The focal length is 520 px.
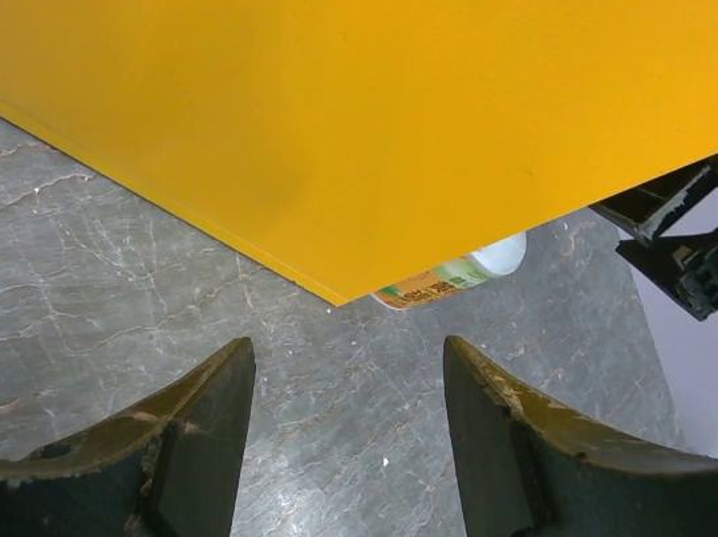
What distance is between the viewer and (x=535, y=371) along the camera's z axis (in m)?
0.46

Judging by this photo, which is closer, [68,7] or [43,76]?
[68,7]

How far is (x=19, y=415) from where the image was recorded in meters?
0.19

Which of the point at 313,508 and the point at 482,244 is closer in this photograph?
the point at 482,244

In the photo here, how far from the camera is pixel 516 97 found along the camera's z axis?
17.4 centimetres

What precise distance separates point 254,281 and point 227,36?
0.466 feet

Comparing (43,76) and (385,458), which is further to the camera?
(385,458)

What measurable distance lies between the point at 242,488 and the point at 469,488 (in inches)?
6.24

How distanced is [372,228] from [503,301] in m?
0.25

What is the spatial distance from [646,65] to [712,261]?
0.708 ft

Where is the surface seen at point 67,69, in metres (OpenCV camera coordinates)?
(-0.109, -0.074, 0.192)

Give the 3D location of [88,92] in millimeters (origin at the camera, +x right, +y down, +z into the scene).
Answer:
(-105, -68, 200)

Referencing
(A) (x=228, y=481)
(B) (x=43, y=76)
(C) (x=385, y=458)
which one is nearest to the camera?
(A) (x=228, y=481)

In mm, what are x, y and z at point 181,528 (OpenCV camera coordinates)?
(-29, 42, 81)

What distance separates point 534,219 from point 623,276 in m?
0.56

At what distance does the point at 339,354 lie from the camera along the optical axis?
12.19 inches

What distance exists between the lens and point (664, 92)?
16.5cm

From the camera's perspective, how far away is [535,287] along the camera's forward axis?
514 millimetres

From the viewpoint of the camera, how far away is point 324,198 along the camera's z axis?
0.23 meters

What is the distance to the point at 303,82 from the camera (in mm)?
182

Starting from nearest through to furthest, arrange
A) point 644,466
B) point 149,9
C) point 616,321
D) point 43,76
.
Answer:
point 644,466
point 149,9
point 43,76
point 616,321

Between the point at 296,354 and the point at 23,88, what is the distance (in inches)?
6.95

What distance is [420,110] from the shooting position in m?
0.18
